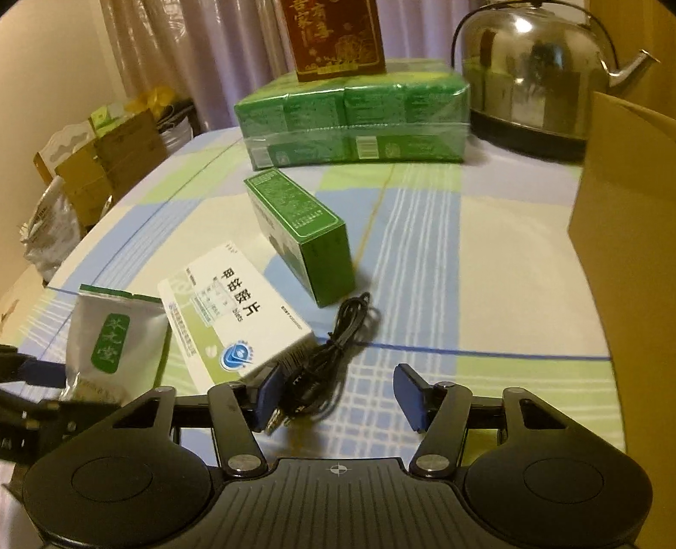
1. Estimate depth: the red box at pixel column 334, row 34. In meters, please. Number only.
0.295
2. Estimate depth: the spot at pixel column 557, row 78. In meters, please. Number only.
0.267
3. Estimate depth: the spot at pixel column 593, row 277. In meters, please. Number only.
0.173
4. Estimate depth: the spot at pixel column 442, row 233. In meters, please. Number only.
0.244
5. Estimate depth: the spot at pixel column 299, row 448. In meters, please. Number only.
0.141
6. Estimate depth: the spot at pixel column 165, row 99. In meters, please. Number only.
1.151
